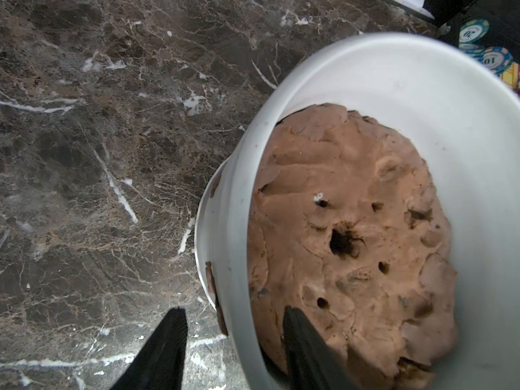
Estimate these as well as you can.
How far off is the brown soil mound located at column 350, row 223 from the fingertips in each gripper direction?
Right 8.0 cm / up 0.1 cm / forward 6.5 cm
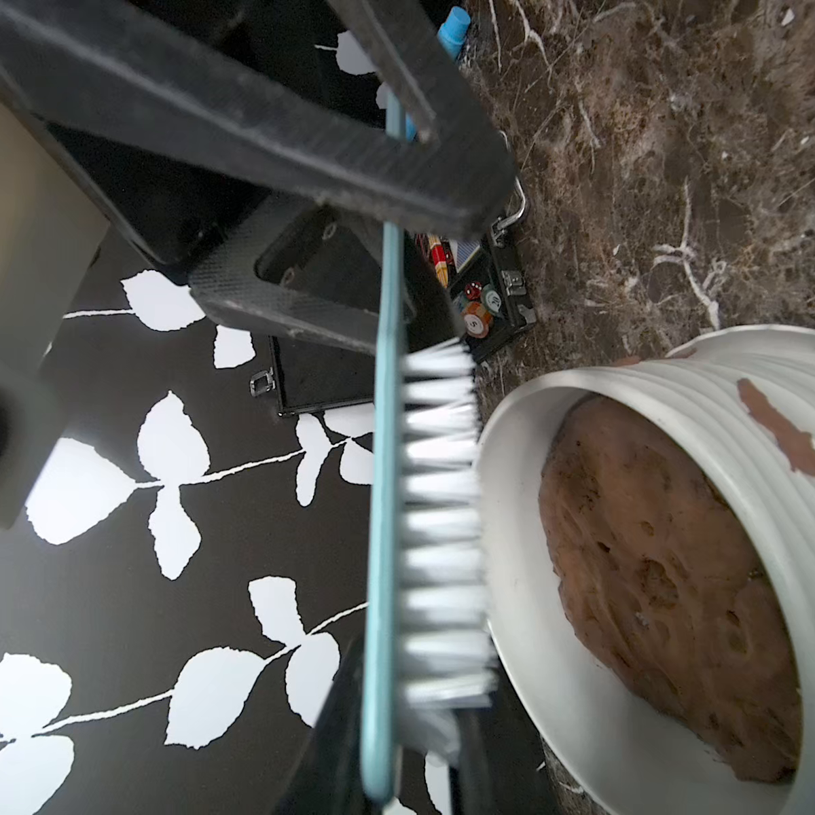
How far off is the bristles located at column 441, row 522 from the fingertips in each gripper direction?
Right 0.4 cm / up 3.5 cm / back 0.2 cm
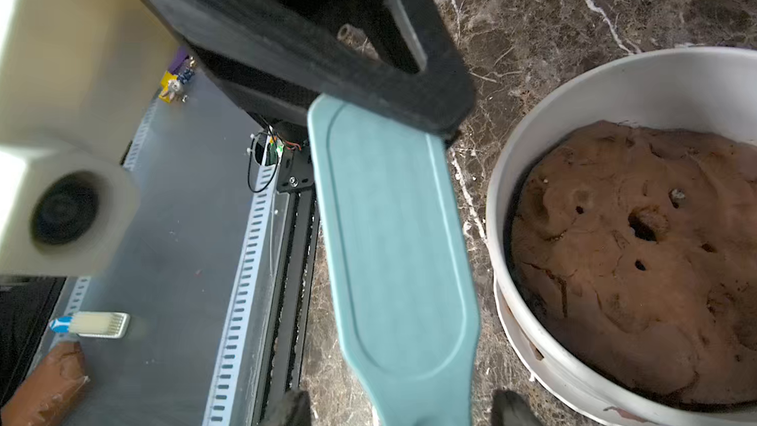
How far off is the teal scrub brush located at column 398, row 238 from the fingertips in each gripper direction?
Right 0.0 cm / up 4.6 cm / forward 0.7 cm
